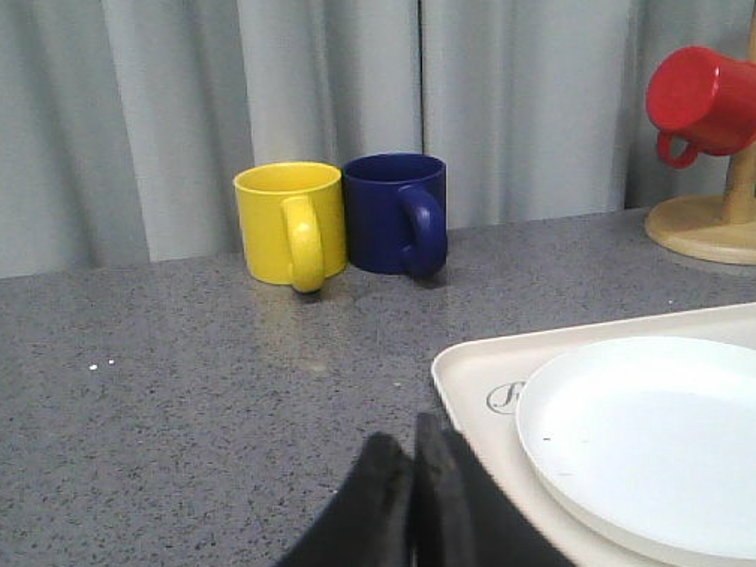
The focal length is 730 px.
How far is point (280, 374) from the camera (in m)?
0.49
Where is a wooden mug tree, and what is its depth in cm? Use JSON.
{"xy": [734, 228], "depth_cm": 64.9}
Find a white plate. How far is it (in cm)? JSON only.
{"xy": [711, 455], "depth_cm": 38.8}
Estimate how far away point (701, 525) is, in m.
0.34
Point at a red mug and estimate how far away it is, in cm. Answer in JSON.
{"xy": [711, 99], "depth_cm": 54.0}
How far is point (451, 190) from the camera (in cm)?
68.8
